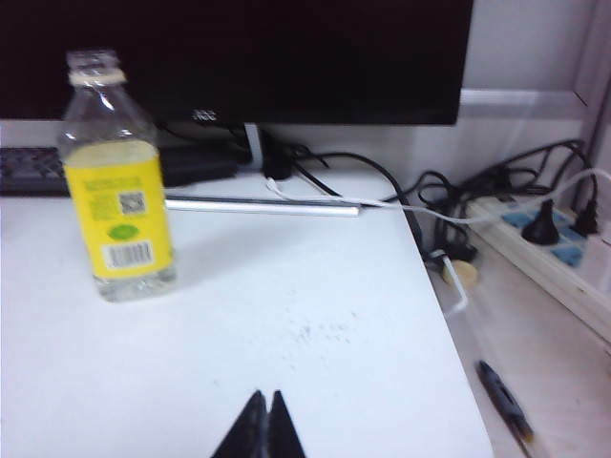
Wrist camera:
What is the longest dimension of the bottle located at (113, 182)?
~16.9 cm.
